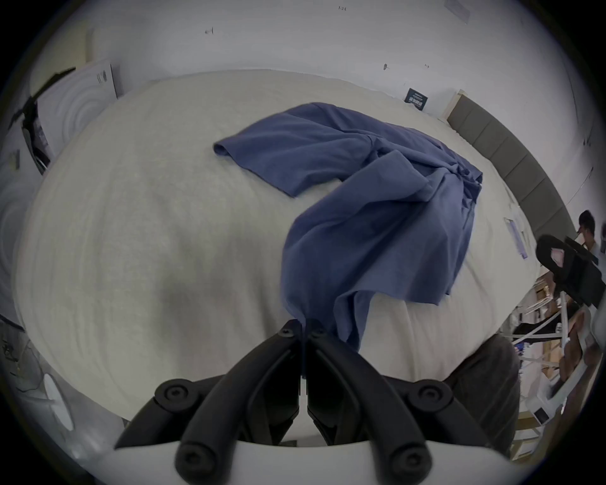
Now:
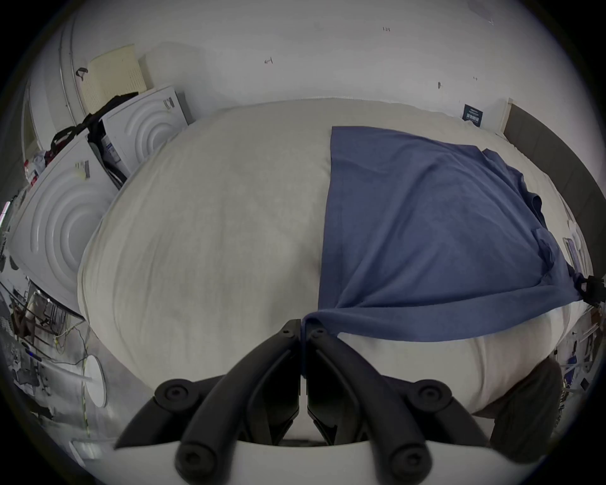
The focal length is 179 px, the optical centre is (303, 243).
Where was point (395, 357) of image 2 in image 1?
hidden
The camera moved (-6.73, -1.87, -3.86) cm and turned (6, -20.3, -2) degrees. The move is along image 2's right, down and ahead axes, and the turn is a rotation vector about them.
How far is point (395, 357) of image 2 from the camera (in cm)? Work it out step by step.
In image 1: hidden, so can't triangulate
Depth ≈ 14.0 cm
